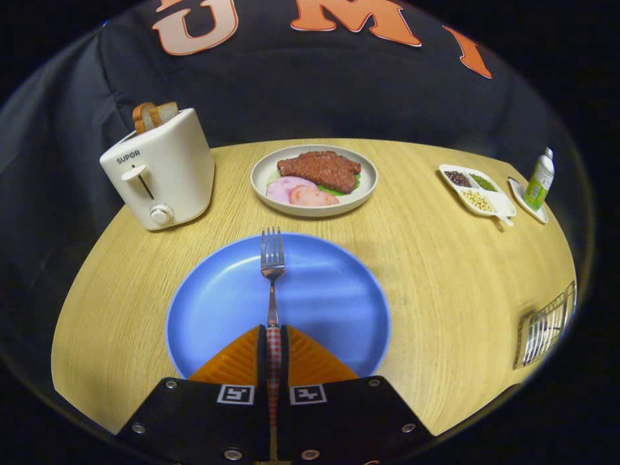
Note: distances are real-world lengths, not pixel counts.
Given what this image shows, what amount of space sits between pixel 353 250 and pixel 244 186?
237 mm

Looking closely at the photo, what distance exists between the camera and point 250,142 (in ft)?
1.962

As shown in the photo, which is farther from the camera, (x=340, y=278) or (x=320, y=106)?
(x=320, y=106)

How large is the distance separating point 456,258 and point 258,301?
0.834 feet

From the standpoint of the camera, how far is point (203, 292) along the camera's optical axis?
198mm

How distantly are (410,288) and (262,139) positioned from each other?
593 millimetres

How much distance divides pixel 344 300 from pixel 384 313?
0.043m

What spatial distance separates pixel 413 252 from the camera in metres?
0.255

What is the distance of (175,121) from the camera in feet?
0.716

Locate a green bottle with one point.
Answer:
(539, 179)

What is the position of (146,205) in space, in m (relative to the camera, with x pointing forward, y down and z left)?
(0.244, -0.047, 0.229)

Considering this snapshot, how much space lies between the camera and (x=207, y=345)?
16.2 centimetres

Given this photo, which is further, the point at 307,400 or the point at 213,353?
the point at 213,353

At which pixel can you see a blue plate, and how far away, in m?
[216, 305], 0.194 m

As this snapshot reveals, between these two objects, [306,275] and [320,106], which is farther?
[320,106]

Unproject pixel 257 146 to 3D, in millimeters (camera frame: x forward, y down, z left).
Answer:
(522, -262, 130)

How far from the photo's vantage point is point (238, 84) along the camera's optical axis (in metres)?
0.439

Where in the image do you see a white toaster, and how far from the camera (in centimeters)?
(162, 172), 22.2 centimeters

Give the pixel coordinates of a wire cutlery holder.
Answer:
[547, 327]

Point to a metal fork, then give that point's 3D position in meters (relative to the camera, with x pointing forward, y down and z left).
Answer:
(272, 271), at (0.198, 0.042, 0.034)

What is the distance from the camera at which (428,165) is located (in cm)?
41.4

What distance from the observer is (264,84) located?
444mm
